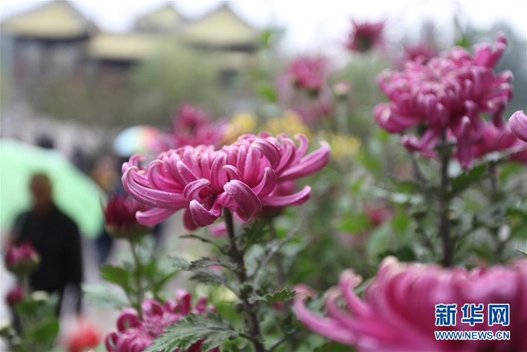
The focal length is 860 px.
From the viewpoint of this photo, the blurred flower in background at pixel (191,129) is 1.38 m away.
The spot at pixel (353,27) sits 1.50 m from the camera.
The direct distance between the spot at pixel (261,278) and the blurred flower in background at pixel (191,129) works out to 0.50 m.
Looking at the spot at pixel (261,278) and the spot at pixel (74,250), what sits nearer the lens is the spot at pixel (261,278).
